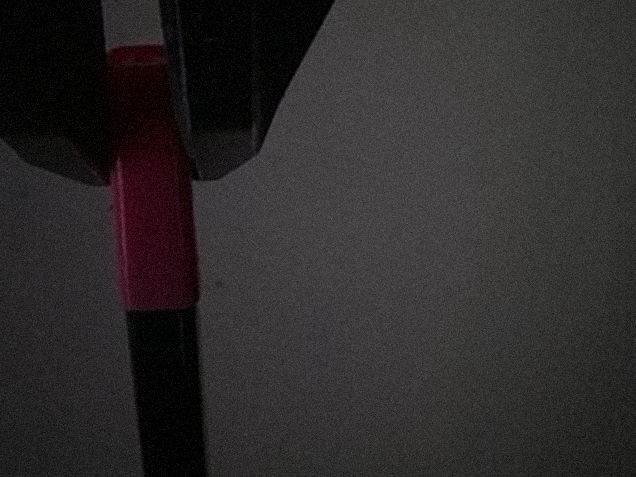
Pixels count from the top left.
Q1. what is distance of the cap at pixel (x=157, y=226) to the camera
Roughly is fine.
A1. roughly 100 mm

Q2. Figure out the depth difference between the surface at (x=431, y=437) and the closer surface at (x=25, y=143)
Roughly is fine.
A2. roughly 141 mm

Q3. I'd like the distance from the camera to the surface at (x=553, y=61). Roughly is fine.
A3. roughly 171 mm

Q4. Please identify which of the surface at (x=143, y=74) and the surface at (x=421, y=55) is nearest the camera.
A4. the surface at (x=143, y=74)

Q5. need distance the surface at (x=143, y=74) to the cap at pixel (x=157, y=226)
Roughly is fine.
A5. roughly 19 mm

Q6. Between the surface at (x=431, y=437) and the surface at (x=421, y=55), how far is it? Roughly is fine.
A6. roughly 104 mm

